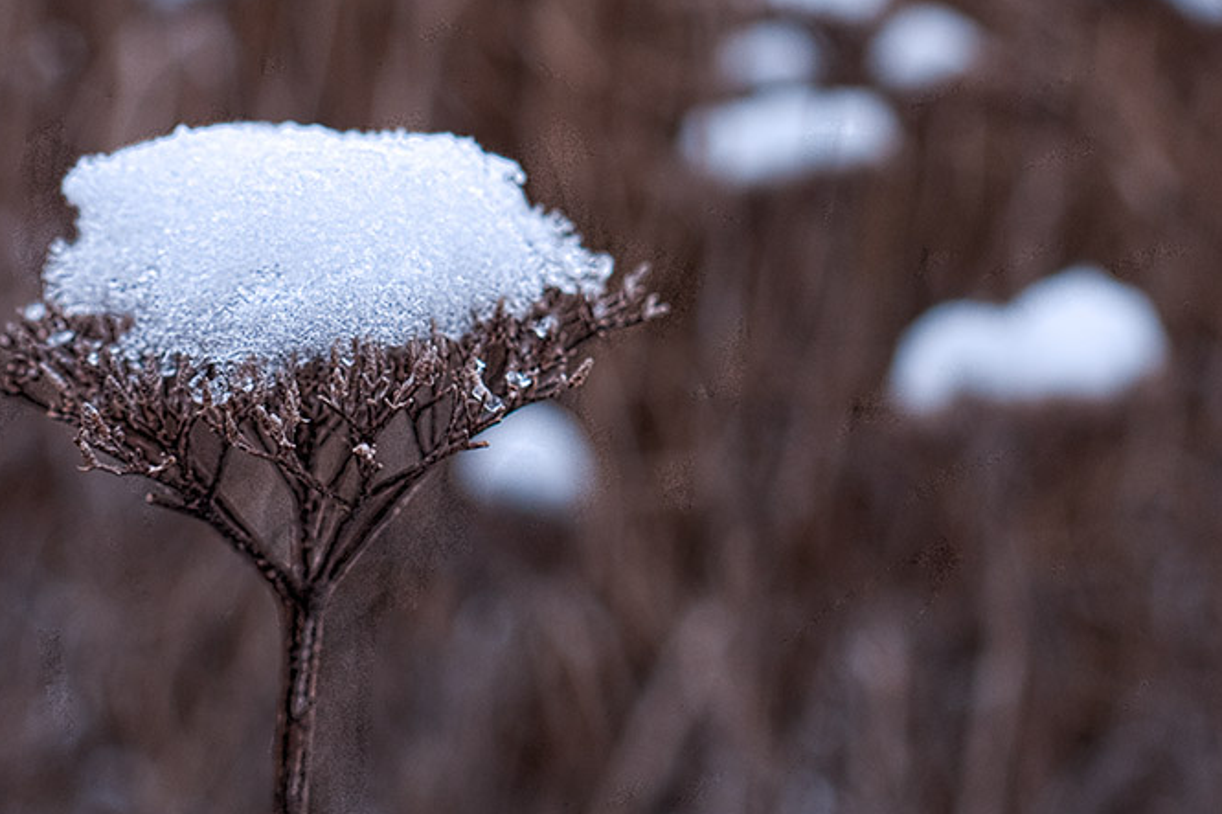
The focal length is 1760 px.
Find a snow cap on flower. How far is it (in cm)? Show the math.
Pixel: (305, 241)
Opposite edges: (54, 247), (601, 254)
Size in pixels = √((601 - 54)² + (254 - 247)²) = 547 px
True size ≈ 7.2 cm
Distance = focal length × true size / size in pixels = 1760 × 7.2 / 547 = 23.2 cm
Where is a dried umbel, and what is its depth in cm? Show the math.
Pixel: (302, 392)
Opposite edges: (79, 447), (568, 225)
Size in pixels = √((568 - 79)² + (447 - 225)²) = 537 px
True size ≈ 6.9 cm
Distance = focal length × true size / size in pixels = 1760 × 6.9 / 537 = 22.6 cm
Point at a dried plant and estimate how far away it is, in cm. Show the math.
Pixel: (302, 445)
Opposite edges: (87, 463), (660, 309)
Size in pixels = √((660 - 87)² + (463 - 309)²) = 593 px
True size ≈ 7.5 cm
Distance = focal length × true size / size in pixels = 1760 × 7.5 / 593 = 22.3 cm
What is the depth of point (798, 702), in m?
0.603
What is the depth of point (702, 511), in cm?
59.9
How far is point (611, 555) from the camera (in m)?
0.596
